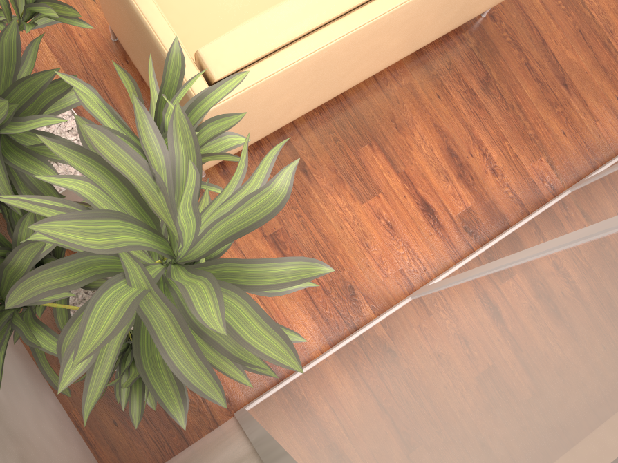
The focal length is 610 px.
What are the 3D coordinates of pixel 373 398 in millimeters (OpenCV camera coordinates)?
(138, 357, 1282)

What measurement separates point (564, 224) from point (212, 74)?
1.31 meters

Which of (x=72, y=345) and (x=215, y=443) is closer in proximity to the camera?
(x=72, y=345)

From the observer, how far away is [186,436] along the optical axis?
8.75ft

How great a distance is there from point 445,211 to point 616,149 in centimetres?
106

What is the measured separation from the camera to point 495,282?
1.76 meters

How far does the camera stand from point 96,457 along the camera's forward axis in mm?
2587

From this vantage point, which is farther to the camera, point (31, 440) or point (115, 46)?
point (115, 46)

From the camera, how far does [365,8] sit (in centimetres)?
236

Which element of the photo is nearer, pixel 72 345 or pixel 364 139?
pixel 72 345

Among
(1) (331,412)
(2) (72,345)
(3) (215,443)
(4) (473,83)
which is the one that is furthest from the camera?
(4) (473,83)

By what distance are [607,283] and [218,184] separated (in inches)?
84.7

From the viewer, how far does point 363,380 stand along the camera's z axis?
1556 millimetres

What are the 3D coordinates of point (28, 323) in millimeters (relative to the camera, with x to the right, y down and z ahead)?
(-756, 249, 1628)

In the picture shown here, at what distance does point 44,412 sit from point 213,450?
74 centimetres

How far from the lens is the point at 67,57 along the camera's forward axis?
2958 mm

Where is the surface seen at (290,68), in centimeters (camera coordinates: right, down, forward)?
(-7, -59, 228)

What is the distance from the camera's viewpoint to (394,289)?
2.98m

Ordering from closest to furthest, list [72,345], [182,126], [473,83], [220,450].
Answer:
[72,345]
[182,126]
[220,450]
[473,83]

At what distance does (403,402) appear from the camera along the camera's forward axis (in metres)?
1.10

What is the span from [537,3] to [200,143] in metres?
2.59

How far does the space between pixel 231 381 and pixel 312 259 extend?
1.81m

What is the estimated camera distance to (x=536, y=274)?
1508mm
